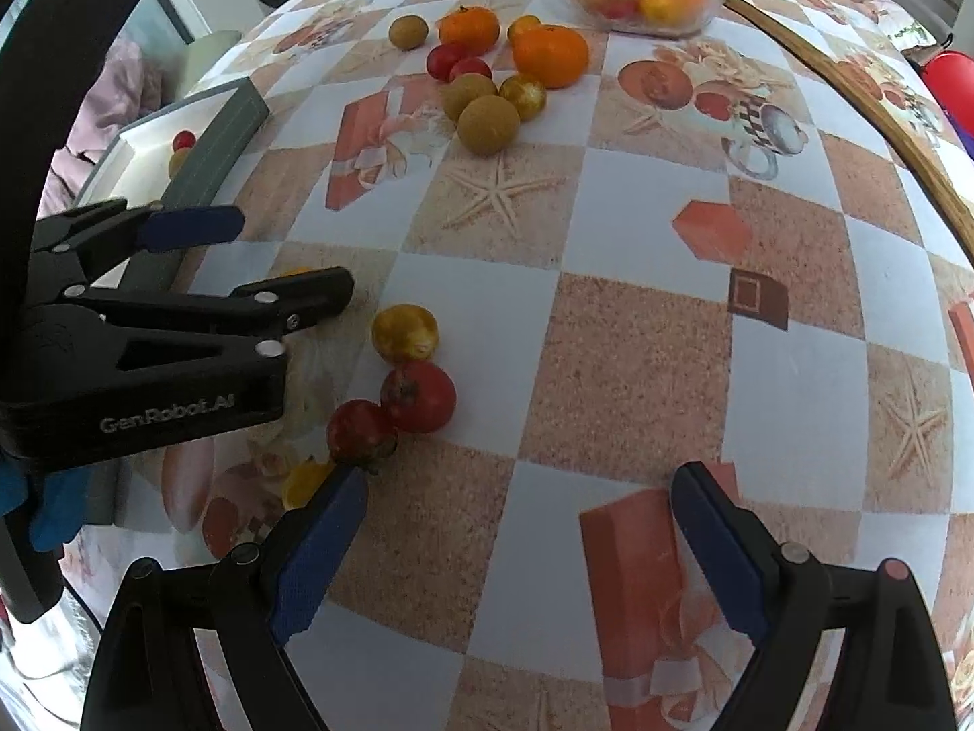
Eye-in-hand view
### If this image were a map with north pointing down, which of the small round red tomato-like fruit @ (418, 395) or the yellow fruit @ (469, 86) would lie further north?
the small round red tomato-like fruit

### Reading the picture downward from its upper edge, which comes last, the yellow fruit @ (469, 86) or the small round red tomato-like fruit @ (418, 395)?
the small round red tomato-like fruit

